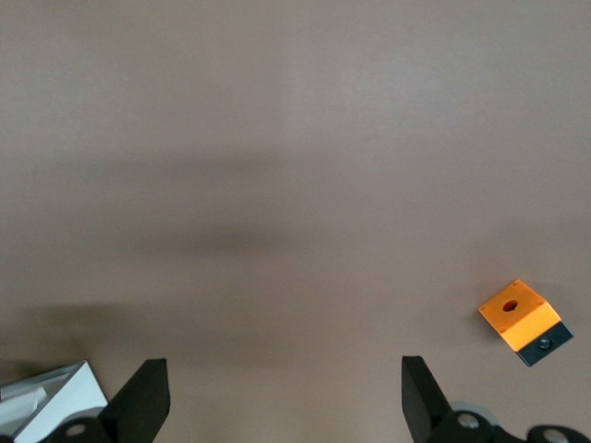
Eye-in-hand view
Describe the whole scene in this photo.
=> The photo looks down on a mostly empty, slightly shiny beige-grey surface with soft shadows. An orange and black block with a round hole sits at the right, and part of a white object shows at the lower left. Two black gripper fingers reach in from the bottom edge.
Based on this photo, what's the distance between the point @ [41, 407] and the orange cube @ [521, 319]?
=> around 61.4 cm
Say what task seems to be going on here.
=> The open gripper may be getting ready to pick something up, but the photo doesn't make the task certain.
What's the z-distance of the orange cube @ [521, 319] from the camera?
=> around 49.2 cm
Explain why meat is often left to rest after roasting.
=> Resting helps the meat hold on to its juices when it's sliced.
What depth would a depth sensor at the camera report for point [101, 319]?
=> around 59.3 cm
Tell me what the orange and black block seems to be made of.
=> It looks like it's made of hard plastic, though it could be painted metal.
